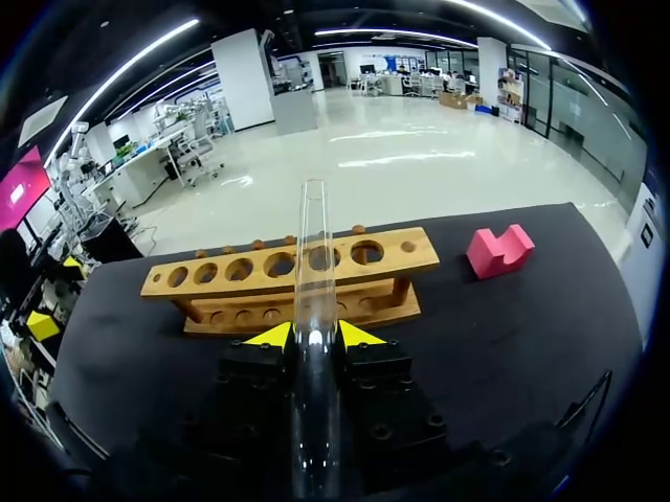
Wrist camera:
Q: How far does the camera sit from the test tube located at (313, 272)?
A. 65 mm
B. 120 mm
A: B
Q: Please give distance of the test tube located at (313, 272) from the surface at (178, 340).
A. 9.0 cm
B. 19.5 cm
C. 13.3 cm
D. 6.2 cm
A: B
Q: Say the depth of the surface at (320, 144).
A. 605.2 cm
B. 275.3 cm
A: B
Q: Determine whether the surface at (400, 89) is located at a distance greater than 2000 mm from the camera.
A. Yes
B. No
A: A
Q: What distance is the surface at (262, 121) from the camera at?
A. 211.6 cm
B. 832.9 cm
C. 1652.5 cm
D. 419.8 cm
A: D
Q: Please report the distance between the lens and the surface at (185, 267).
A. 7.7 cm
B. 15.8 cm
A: B
